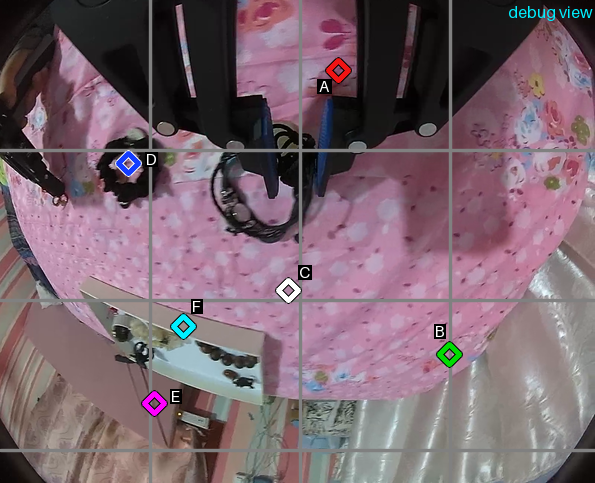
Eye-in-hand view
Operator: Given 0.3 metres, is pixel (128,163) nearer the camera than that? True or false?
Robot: true
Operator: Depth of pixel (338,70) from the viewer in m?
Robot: 0.105 metres
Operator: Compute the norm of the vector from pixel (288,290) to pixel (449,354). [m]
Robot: 0.257 metres
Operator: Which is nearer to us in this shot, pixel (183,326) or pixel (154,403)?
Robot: pixel (183,326)
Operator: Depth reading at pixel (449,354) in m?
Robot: 0.251 metres
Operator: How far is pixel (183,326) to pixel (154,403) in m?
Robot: 1.058 metres
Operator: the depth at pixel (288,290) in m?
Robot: 0.216 metres
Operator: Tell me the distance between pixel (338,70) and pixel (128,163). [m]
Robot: 0.182 metres
